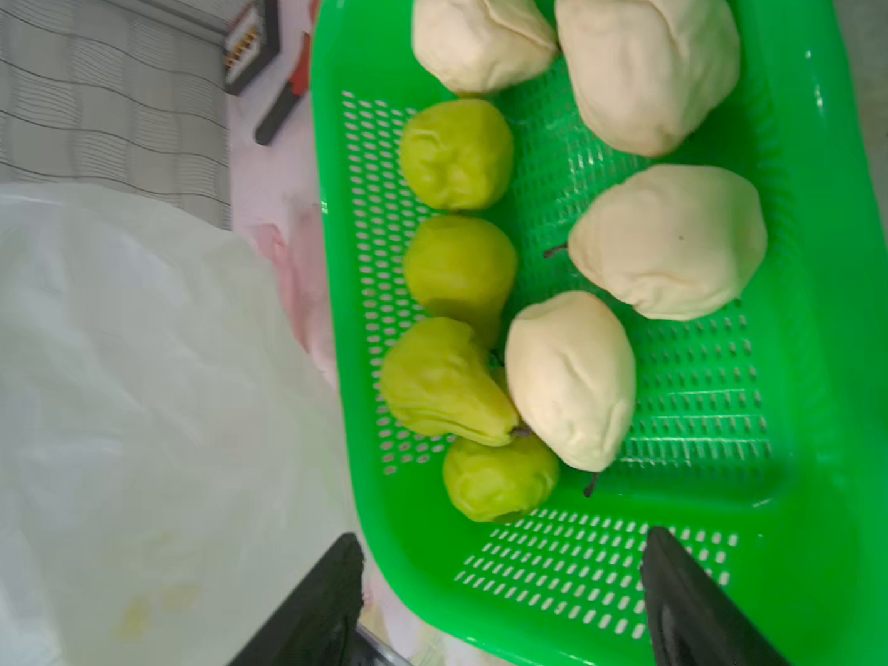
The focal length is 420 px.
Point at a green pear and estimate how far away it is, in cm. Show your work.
Position in the image: (442, 394)
Opposite edges: (411, 327), (465, 437)
Span in pixels = √((465 − 411)² + (437 − 327)²) = 123 px
Physical span ≈ 6.5 cm
Distance from the camera = focal length × physical span ÷ span in pixels = 420 × 6.5 ÷ 123 = 22.2 cm
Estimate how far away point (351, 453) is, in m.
0.266
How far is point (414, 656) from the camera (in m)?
0.382
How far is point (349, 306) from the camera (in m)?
0.272
